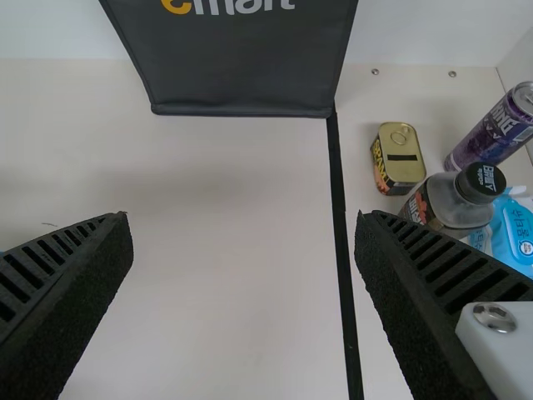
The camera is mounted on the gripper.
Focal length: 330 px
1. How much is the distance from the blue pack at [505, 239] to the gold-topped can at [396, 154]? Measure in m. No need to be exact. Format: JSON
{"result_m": 0.17}
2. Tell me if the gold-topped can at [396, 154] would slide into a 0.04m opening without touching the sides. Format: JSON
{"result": false}
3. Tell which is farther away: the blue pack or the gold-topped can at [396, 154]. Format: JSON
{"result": "gold-topped can"}
